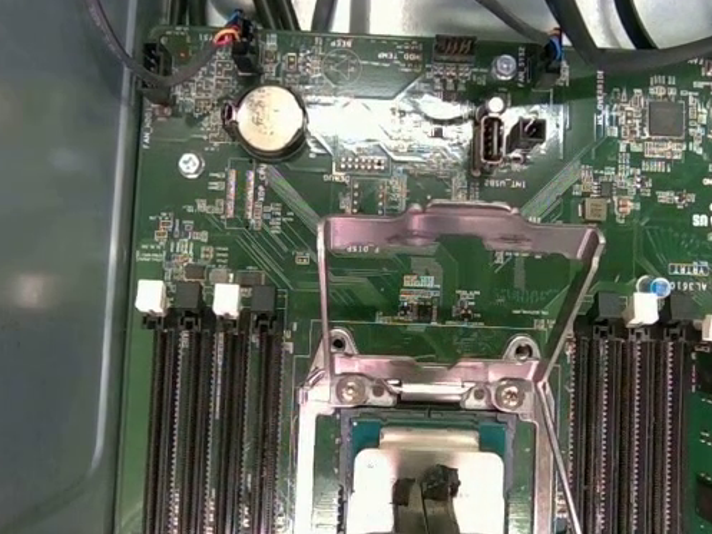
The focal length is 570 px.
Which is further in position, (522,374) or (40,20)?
(522,374)

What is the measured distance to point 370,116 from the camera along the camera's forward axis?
0.175 metres

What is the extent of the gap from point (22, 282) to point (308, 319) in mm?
75

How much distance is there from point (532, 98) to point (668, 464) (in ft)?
0.388

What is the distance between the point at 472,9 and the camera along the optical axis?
0.625 ft

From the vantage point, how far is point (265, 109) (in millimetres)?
170

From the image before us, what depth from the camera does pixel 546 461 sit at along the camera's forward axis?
165 millimetres

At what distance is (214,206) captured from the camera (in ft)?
0.572

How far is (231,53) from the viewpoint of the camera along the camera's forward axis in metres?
0.165

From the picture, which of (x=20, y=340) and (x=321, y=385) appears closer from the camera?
(x=20, y=340)

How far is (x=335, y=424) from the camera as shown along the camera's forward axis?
6.58 inches

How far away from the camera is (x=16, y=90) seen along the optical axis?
0.395 feet

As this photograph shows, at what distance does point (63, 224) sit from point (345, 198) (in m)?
0.076

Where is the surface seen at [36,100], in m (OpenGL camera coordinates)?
(-0.070, 0.037, -0.128)

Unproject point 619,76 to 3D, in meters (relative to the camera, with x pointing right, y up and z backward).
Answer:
(0.083, 0.060, -0.175)

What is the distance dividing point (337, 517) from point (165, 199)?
0.107 metres

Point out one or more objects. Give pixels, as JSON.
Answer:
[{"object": "raised metal load plate", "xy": [462, 225]}]
